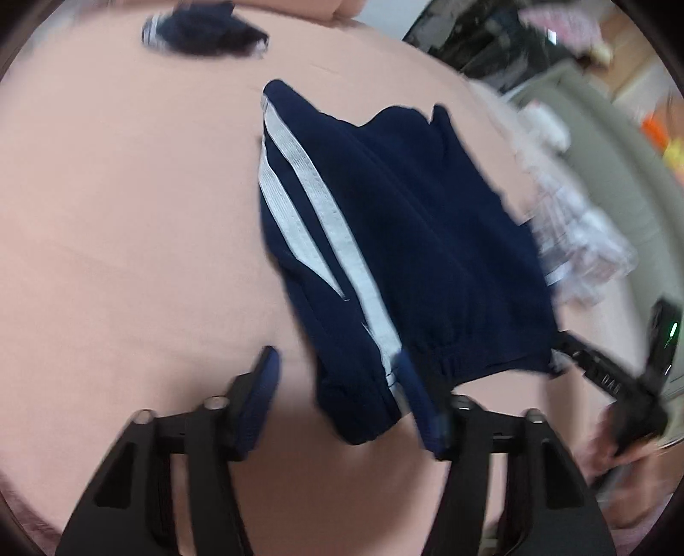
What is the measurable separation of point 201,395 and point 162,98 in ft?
0.801

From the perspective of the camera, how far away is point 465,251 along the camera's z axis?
0.638 feet

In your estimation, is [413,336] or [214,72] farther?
[214,72]

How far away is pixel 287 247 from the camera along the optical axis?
0.455ft

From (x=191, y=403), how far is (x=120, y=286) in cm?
6.9

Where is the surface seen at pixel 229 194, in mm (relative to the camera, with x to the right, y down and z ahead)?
(-67, -55, 147)

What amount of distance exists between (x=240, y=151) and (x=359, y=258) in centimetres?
11.7

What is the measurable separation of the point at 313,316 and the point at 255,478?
8.6 centimetres

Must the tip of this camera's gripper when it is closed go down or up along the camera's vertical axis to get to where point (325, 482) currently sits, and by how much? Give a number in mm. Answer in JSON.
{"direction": "down", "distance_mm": 64}

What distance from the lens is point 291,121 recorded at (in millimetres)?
161

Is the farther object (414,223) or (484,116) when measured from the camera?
(484,116)

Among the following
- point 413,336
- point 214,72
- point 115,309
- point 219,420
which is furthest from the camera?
point 214,72

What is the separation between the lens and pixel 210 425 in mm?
63

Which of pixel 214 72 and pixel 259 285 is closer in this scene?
pixel 259 285

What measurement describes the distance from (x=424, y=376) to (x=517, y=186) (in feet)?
1.580

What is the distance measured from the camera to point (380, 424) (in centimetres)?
11.5

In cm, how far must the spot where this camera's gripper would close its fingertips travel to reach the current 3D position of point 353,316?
2.0

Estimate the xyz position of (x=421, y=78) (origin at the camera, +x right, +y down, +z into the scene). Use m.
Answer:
(0.194, -0.474, 0.454)

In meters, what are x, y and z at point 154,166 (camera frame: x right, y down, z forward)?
(-0.122, -0.078, 0.132)

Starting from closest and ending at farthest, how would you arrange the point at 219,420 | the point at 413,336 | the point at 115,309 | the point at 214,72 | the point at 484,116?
the point at 219,420 < the point at 115,309 < the point at 413,336 < the point at 214,72 < the point at 484,116

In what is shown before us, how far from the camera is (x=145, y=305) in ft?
0.343

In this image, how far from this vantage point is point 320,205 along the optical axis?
0.149 metres

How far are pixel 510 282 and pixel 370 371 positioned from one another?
0.167 m

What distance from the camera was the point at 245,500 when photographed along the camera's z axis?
0.086 meters

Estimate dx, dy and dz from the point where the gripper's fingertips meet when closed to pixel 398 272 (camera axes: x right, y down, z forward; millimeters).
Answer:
(35, -41, 18)

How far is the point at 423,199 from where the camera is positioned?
7.67 inches

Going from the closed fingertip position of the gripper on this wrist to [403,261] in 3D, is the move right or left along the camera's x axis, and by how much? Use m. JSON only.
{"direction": "right", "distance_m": 0.038}
